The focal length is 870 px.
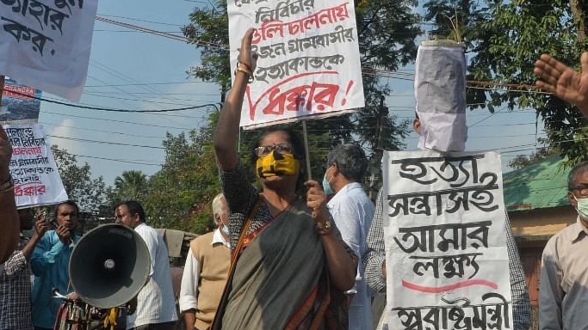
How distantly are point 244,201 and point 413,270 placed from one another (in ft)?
2.77

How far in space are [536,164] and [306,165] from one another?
92.8ft

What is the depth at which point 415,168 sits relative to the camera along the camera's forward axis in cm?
412

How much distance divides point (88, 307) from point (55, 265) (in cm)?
71

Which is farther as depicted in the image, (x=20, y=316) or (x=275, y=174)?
(x=20, y=316)

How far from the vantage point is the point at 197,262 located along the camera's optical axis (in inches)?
243

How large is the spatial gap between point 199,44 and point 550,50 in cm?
906

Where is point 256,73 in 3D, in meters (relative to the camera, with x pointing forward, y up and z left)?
(5.05, 0.53, 0.22)

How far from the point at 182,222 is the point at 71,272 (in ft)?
87.5

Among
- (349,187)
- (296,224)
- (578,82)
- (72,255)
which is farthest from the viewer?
(72,255)

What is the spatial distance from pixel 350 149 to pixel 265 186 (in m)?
1.89

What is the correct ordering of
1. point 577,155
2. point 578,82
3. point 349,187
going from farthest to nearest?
1. point 577,155
2. point 349,187
3. point 578,82

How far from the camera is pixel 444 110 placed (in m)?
4.05

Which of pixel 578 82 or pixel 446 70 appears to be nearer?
pixel 578 82

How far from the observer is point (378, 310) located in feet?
26.1

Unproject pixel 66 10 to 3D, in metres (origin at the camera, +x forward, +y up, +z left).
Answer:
(4.27, 0.74, 1.08)

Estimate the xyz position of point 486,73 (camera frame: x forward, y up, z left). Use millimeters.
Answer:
(18482, 1980, -4162)

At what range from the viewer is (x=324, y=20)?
5035 millimetres

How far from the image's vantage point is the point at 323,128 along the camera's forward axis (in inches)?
959

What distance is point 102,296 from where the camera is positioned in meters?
6.65

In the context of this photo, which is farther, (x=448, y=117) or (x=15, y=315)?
(x=15, y=315)

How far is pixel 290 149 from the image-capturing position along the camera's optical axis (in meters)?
4.04

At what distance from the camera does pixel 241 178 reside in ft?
13.0
